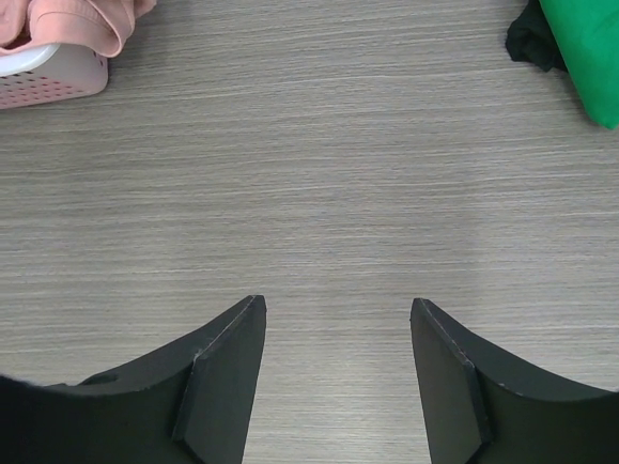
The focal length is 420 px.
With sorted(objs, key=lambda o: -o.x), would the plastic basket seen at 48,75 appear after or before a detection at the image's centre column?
After.
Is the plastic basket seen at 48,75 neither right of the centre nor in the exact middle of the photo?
Yes.
